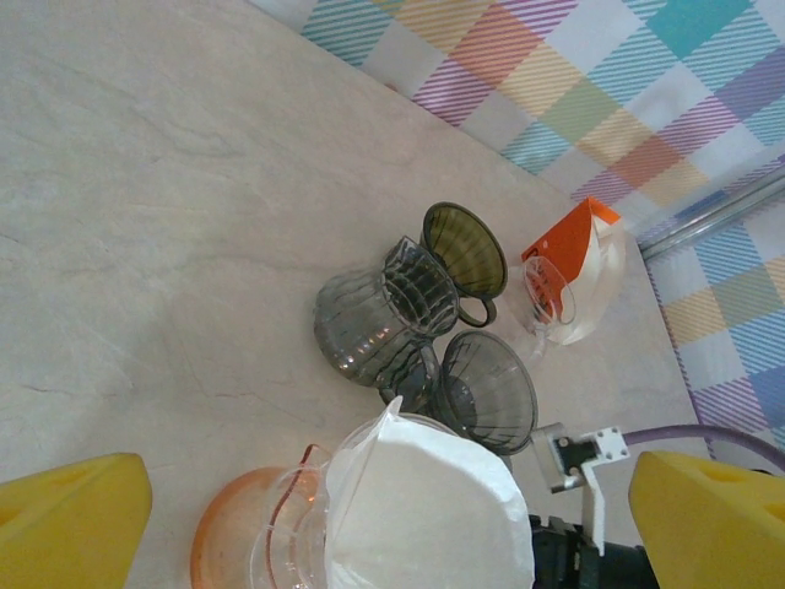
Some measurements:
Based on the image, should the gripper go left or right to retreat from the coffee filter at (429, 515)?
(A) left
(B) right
A

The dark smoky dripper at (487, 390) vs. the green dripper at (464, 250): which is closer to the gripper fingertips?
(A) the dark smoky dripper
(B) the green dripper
A

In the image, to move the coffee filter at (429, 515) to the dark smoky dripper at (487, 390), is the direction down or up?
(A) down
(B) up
B

